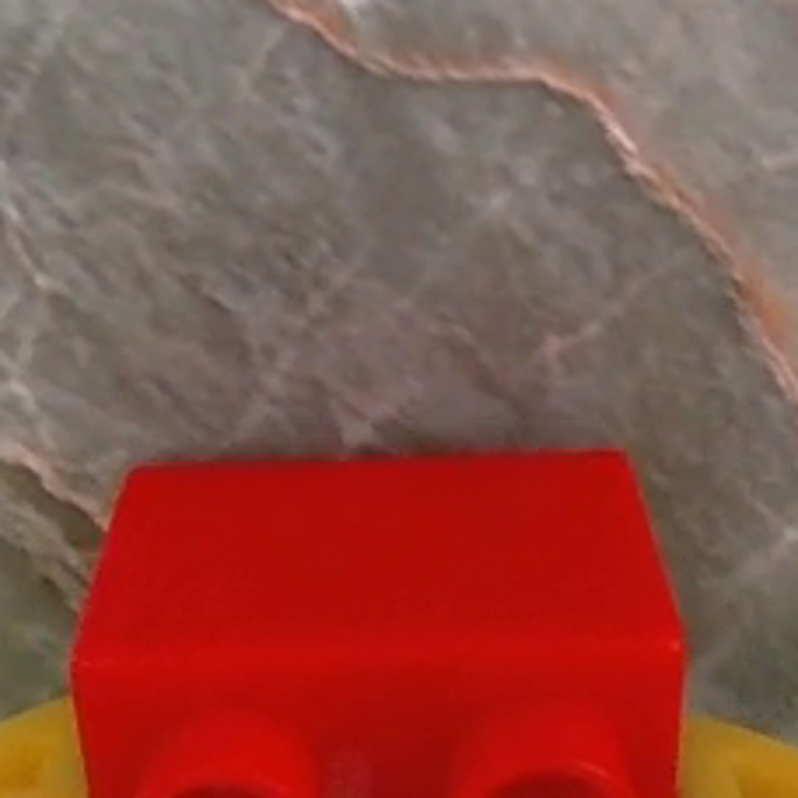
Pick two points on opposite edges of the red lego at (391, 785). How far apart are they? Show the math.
True size ≈ 3.1 cm
Edges: (89, 785), (677, 785)
Size in pixels = 677 − 89 = 588 px
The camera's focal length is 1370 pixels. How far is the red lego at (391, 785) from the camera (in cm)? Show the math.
Distance = focal length × true size ÷ size in pixels = 1370 × 3.1 ÷ 588 = 7.2 cm
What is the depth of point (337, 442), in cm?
8.8
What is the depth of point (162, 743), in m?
0.069
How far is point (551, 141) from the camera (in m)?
0.081
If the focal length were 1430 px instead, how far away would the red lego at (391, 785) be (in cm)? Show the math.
Distance = focal length × true size ÷ size in pixels = 1430 × 3.1 ÷ 588 = 7.5 cm
